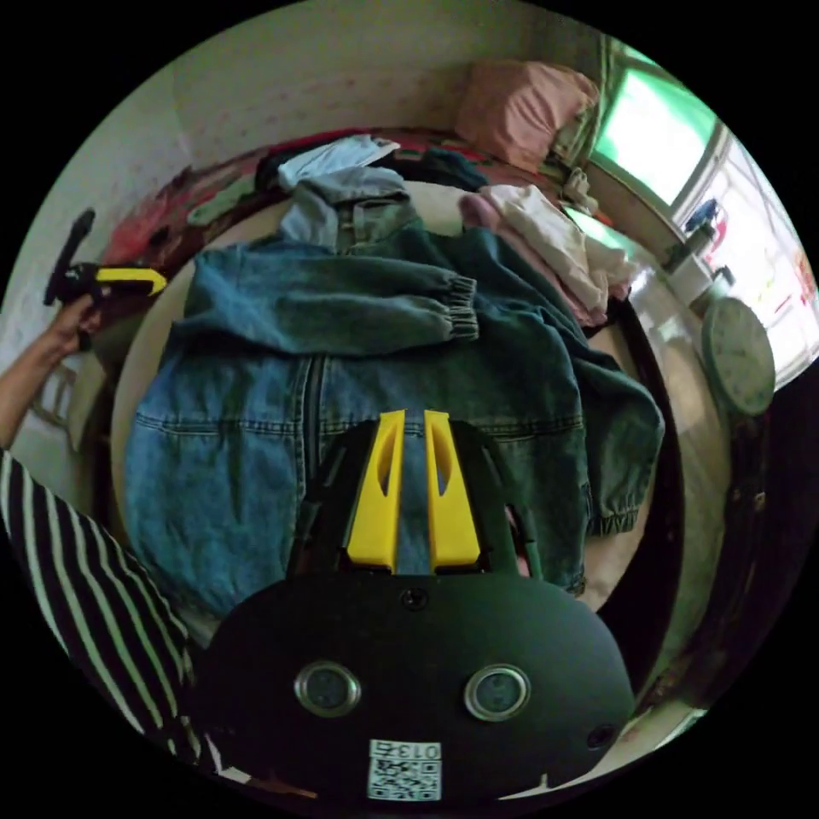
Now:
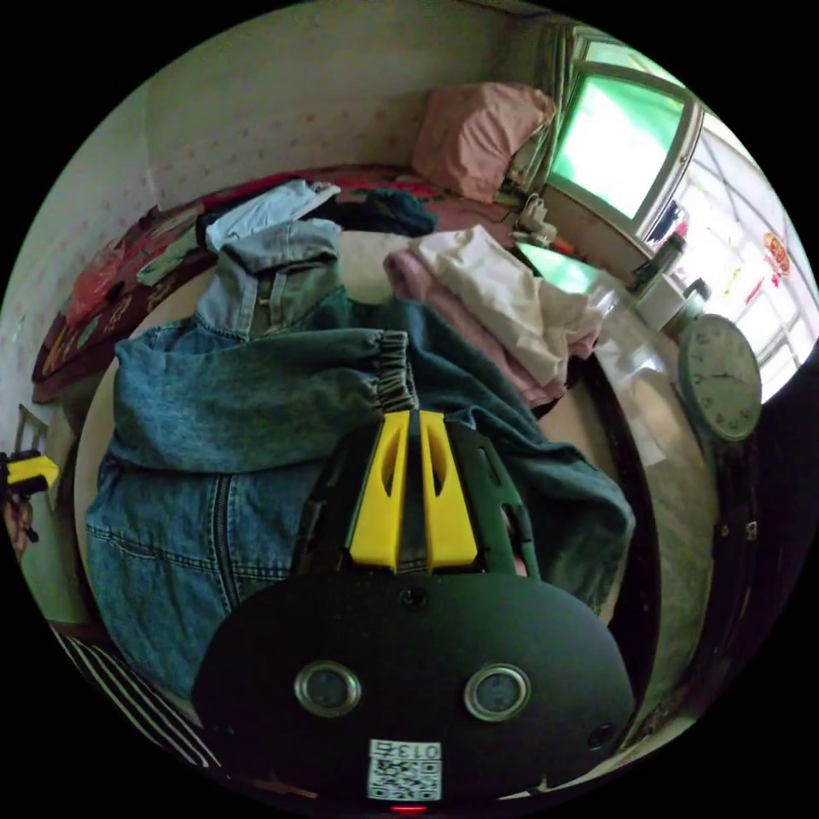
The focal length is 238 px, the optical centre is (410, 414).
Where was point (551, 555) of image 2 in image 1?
[601, 435]
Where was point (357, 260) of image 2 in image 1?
[426, 203]
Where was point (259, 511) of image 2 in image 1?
[355, 375]
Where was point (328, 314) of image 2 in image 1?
[412, 234]
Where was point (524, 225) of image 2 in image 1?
[568, 195]
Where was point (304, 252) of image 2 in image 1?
[380, 190]
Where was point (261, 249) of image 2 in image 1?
[339, 185]
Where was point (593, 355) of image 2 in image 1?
[628, 300]
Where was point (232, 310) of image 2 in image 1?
[316, 229]
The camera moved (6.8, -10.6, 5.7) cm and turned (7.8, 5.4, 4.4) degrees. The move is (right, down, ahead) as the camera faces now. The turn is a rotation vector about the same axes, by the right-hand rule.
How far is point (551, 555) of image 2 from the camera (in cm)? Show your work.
Same point in image 1: (601, 435)
Lens distortion: too large to triangulate
Depth ≈ 19.8 cm
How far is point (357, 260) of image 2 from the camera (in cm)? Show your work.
Same point in image 1: (426, 203)
Lens distortion: too large to triangulate
Depth ≈ 43.8 cm
